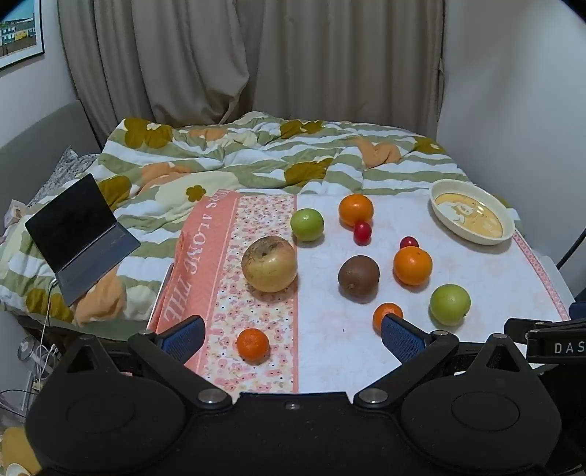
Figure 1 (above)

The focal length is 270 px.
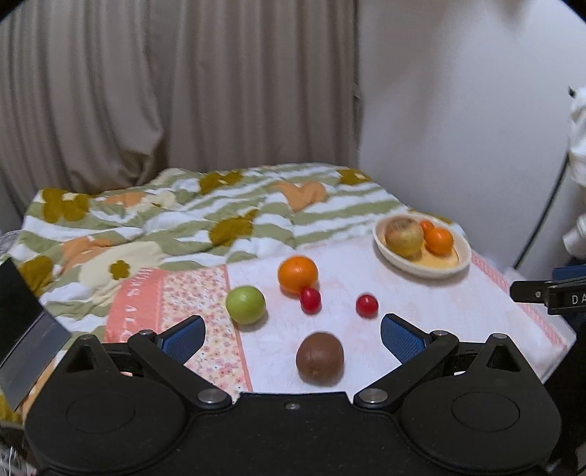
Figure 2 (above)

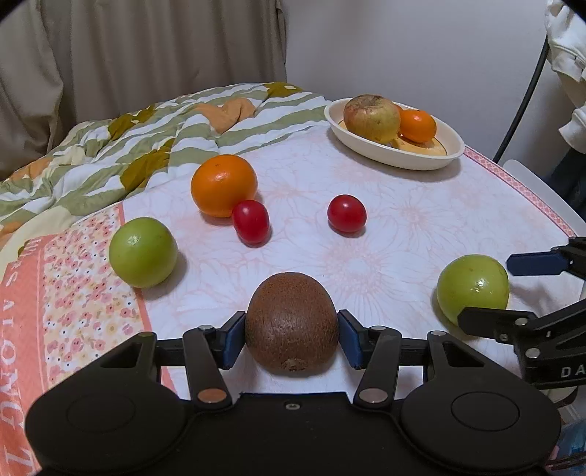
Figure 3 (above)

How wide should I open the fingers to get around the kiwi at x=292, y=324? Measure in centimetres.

4.8 cm.

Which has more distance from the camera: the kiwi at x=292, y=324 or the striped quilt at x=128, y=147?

The striped quilt.

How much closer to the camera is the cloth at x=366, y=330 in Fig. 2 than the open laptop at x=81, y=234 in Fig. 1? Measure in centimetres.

35.6 cm.

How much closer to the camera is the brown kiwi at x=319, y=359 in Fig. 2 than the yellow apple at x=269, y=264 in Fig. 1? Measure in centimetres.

5.2 cm.

